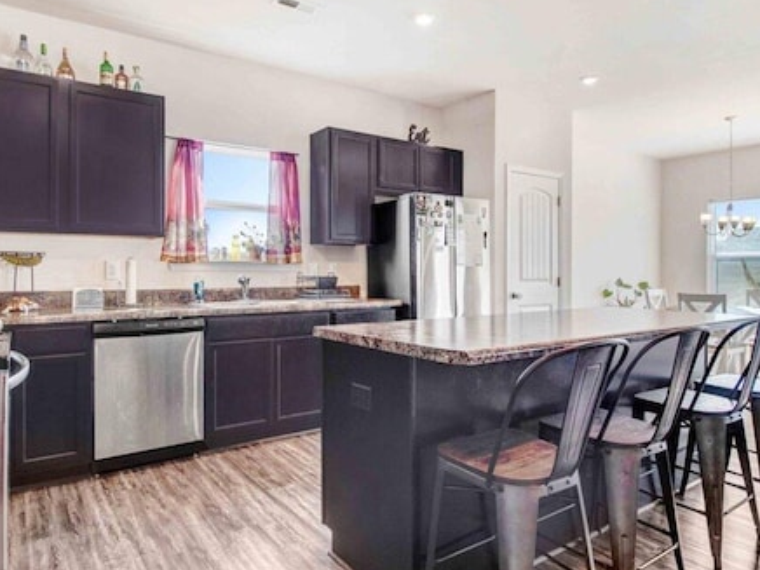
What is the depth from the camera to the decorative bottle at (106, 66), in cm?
351.6
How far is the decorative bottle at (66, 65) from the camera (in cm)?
335.9
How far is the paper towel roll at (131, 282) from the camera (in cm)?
357.8
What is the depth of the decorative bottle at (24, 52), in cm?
325.2
